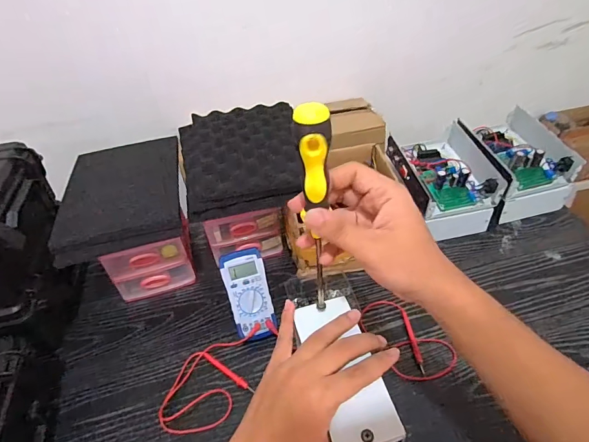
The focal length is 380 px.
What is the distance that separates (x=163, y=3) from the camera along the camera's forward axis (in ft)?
4.21

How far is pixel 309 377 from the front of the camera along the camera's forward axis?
32.4cm

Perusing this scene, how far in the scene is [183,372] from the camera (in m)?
0.57

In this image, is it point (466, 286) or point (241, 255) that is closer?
point (466, 286)

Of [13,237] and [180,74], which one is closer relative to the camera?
[13,237]

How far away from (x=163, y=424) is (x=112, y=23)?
127.1 centimetres

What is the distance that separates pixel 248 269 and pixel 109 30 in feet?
3.69

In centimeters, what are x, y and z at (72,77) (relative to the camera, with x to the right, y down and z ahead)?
(-75.0, -48.4, 126.8)

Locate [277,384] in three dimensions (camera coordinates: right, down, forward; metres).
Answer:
(-0.015, 0.146, 0.337)

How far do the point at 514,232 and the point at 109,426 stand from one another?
2.492 ft

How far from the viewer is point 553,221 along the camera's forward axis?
0.73 metres

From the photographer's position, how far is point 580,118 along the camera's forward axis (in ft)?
4.91

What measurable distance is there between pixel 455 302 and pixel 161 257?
0.48 m

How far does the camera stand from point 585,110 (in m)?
1.47

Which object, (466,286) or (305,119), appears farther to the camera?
(466,286)

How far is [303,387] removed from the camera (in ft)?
1.04

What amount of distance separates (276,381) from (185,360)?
30.0 centimetres

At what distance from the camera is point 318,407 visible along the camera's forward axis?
0.31m

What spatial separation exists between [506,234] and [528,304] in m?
0.15

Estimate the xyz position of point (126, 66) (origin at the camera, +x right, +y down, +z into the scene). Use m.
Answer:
(-0.584, -0.537, 1.307)

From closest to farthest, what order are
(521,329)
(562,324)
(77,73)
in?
(521,329) → (562,324) → (77,73)

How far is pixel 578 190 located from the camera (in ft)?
5.35

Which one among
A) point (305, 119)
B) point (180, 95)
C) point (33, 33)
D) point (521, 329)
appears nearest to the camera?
point (305, 119)
